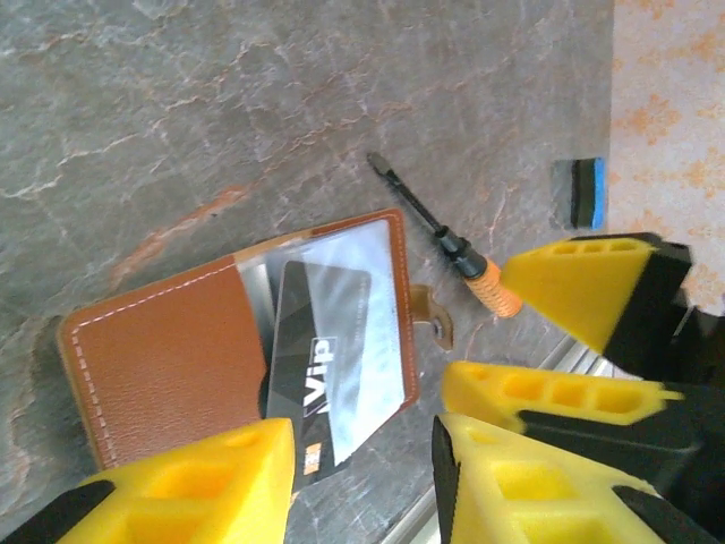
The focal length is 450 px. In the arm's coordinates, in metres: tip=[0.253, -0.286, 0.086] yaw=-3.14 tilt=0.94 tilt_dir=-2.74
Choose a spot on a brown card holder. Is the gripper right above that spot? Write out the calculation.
Brown card holder: pixel (164, 363)
Where the gripper would land: (202, 374)
Offset right in the picture ≈ -0.010 m
Offset up in the picture ≈ 0.007 m
Picture right, in the arm's axes = (cos(yaw), sin(yaw)) = (cos(-3.14), sin(-3.14)) = (-1.000, -0.002)
Picture up, in the arm's axes = (-sin(yaw), cos(yaw)) = (0.002, -1.000)
Move = offset right × picture right + offset up × picture up = -0.010 × (-1.000, -0.002) + 0.007 × (0.002, -1.000) = (0.010, -0.007) m
New position = tip + move = (0.253, -0.286) + (0.010, -0.007) = (0.263, -0.293) m
Length of the move = √(0.010² + (-0.007)²) = 0.012 m
Lined up (within 0.02 m)? 0.012 < 0.02, so yes
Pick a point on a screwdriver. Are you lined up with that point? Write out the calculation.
Screwdriver: pixel (479, 271)
Where the gripper would land: (202, 374)
Offset right in the picture ≈ 0.179 m
Offset up in the picture ≈ 0.012 m
Picture right, in the arm's axes = (cos(yaw), sin(yaw)) = (cos(-3.14), sin(-3.14)) = (-1.000, -0.002)
Picture up, in the arm's axes = (-sin(yaw), cos(yaw)) = (0.002, -1.000)
Move = offset right × picture right + offset up × picture up = 0.179 × (-1.000, -0.002) + 0.012 × (0.002, -1.000) = (-0.179, -0.012) m
New position = tip + move = (0.253, -0.286) + (-0.179, -0.012) = (0.074, -0.298) m
Length of the move = √((-0.179)² + (-0.012)²) = 0.179 m
Lined up (within 0.02 m)? 0.179 ≥ 0.02, so no
